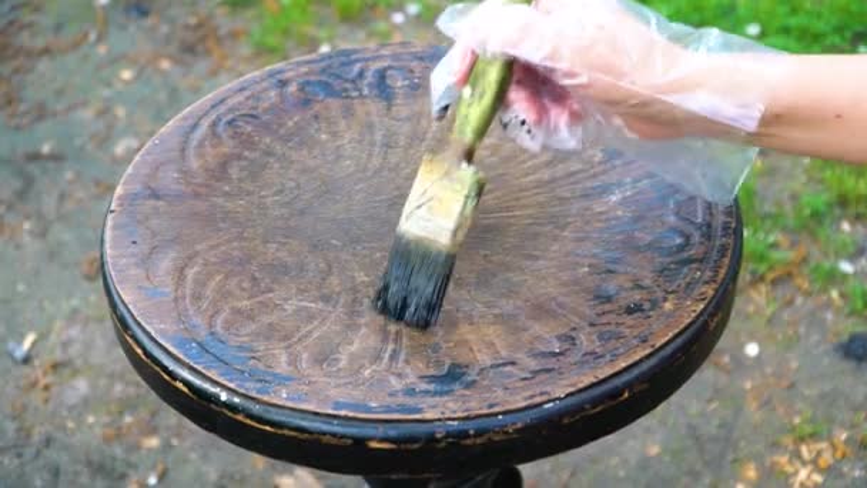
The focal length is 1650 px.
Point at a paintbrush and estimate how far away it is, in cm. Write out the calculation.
Position in the image: (442, 206)
Opposite edges: (399, 320), (494, 60)
Size in pixels = √((494 - 399)² + (320 - 60)²) = 277 px
Real size ≈ 14.7 cm
Depth = focal length · real size / size in pixels = 1650 · 14.7 / 277 = 87.6 cm
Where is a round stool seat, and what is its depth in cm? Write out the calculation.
Position in the image: (317, 250)
Opposite edges: (103, 237), (723, 323)
Size in pixels = √((723 - 103)² + (323 - 237)²) = 626 px
Real size ≈ 34.8 cm
Depth = focal length · real size / size in pixels = 1650 · 34.8 / 626 = 91.7 cm
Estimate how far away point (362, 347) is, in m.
0.875
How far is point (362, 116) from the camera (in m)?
1.063
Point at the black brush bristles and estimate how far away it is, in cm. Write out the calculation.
Position in the image: (414, 281)
Opposite edges: (402, 321), (428, 241)
Size in pixels = √((428 - 402)² + (321 - 241)²) = 84 px
Real size ≈ 4.5 cm
Depth = focal length · real size / size in pixels = 1650 · 4.5 / 84 = 88.4 cm
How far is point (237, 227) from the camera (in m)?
0.960
